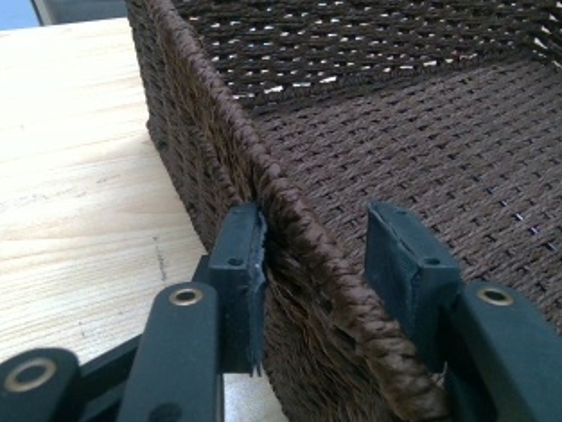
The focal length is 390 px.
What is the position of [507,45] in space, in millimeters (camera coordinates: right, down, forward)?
(206, -151, 356)

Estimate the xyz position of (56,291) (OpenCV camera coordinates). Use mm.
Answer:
(-115, 41, 197)

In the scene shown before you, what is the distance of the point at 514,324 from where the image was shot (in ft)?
0.21

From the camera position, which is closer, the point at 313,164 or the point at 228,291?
the point at 228,291

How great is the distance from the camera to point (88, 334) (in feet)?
0.61

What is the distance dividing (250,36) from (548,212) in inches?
8.57

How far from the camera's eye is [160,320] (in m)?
0.06

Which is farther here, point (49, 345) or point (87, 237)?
point (87, 237)

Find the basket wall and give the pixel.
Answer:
(191, 96)

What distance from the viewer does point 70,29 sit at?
1.160ft

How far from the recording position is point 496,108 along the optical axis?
30.9 centimetres

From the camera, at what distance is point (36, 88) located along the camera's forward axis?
0.30 meters

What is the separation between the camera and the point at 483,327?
0.06 m

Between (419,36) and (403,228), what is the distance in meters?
0.27

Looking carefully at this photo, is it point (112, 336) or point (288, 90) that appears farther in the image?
point (288, 90)

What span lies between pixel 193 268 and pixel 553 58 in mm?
372

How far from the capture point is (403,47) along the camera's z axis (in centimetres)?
30.7

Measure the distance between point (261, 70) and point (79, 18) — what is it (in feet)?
5.05
